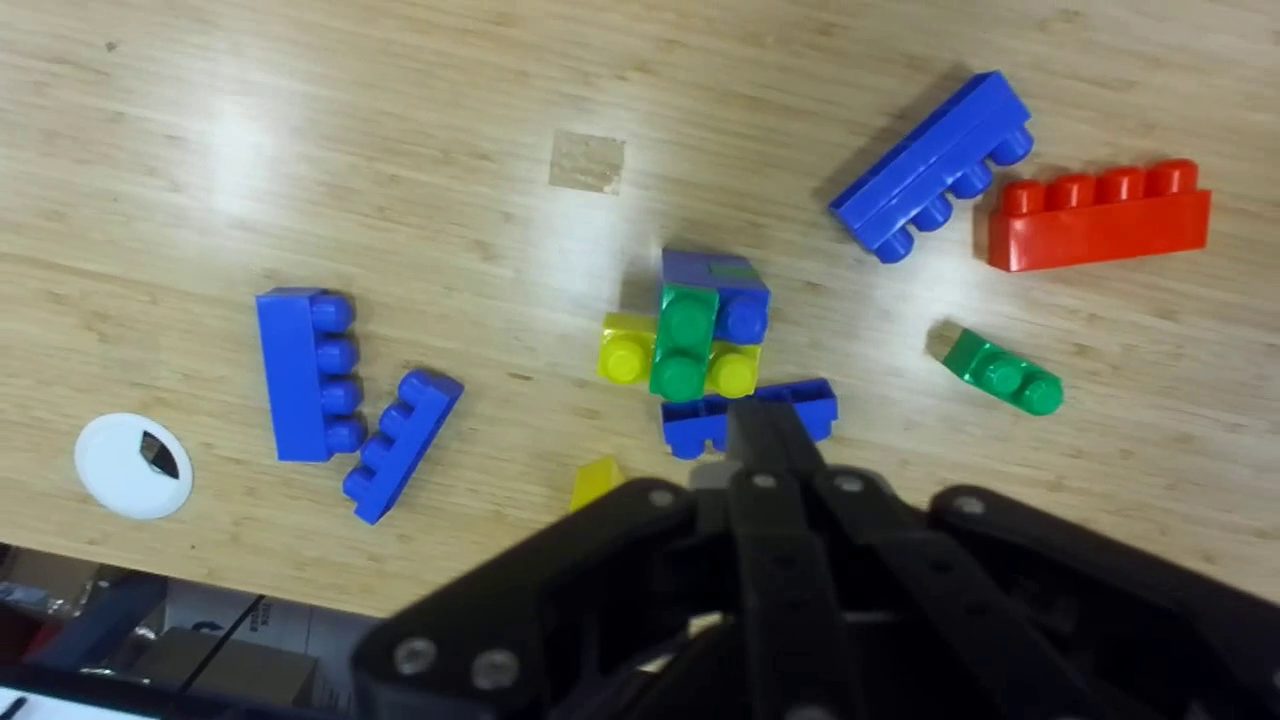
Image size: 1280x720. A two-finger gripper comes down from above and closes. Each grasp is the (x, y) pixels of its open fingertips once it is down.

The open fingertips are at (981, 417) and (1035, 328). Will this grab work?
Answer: Yes

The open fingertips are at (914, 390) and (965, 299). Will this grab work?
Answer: No

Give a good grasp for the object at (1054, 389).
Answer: [[981, 402], [1024, 340]]

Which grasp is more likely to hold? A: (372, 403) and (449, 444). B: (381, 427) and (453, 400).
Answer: A

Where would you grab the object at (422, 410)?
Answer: [[372, 406], [448, 443]]

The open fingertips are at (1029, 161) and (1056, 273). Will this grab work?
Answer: Yes

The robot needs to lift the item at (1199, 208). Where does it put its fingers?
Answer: [[1086, 269], [1090, 154]]

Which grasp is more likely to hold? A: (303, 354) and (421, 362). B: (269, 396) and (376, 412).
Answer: B

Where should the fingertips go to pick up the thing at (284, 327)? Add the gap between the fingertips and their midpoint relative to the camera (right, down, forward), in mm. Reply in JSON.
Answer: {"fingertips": [[262, 369], [378, 373]], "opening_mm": 89, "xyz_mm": [-240, 6, 552]}

